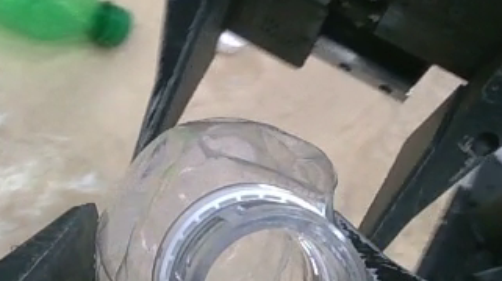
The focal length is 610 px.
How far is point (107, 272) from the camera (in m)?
0.132
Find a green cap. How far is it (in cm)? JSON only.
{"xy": [111, 22], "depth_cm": 44.4}
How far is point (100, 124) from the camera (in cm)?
43.2
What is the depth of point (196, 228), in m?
0.110
